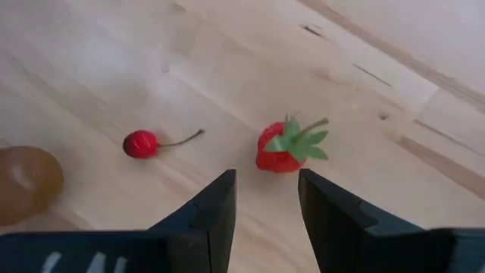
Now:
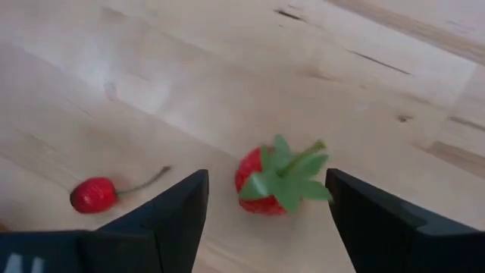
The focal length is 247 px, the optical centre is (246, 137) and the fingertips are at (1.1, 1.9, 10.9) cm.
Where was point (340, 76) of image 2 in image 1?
[342, 80]
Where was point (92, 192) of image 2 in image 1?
[140, 142]
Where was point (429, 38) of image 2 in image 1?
[409, 64]
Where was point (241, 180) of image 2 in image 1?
[265, 140]
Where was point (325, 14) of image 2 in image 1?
[337, 35]
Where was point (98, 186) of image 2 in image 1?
[145, 137]
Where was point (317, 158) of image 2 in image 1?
[320, 131]
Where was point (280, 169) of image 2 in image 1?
[293, 136]
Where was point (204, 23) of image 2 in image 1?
[246, 26]
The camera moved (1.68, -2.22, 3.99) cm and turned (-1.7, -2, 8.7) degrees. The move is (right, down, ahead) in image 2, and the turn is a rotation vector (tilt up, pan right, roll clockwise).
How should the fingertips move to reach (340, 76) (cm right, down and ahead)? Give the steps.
In image 1: (342, 80)
Lens distortion: small
With the camera's turn undone = (342, 80) rotated by (1.7, 2, -8.7) degrees = (342, 57)
Parallax in y = 57 - 76 = -19 px
Pixels from centre = 57 - 137 = -80 px
Depth = (focal length * move down - pixels from centre * move ahead) / parallax = (247 * (-2.22) - (-80) * 3.99) / (-19) = (-548.34 - (-319.2)) / (-19) = -229.14 / (-19) = 12.1 cm
Right of the camera = (x - centre x) * depth / focal length = (340 - 246) * 12.1 / 247 = 4.6 cm
Down from the camera = (y - centre y) * depth / focal length = (76 - 137) * 12.1 / 247 = -3.0 cm
Offset = (right, down, depth) - fingertips = (4.6, -3.0, 12.1) - (1.1, 1.9, 10.9) = (3.5, -4.9, 1.2) cm
Between the fingers? no
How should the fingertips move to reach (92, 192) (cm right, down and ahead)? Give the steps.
In image 1: (140, 142)
Lens distortion: small
With the camera's turn undone = (140, 142) rotated by (1.7, 2, -8.7) degrees = (152, 150)
Parallax in x = 152 - 92 = 60 px
Pixels from centre = 152 - 246 = -94 px
Depth = (focal length * move right - pixels from centre * move ahead) / parallax = (247 * 1.68 - (-94) * 3.99) / 60 = (414.96 - (-375.06)) / 60 = 790.02 / 60 = 13.2 cm
Right of the camera = (x - centre x) * depth / focal length = (92 - 246) * 13.2 / 247 = -8.2 cm
Down from the camera = (y - centre y) * depth / focal length = (192 - 137) * 13.2 / 247 = 2.9 cm
Offset = (right, down, depth) - fingertips = (-8.2, 2.9, 13.2) - (1.1, 1.9, 10.9) = (-9.3, 1.0, 2.3) cm
Between the fingers? no
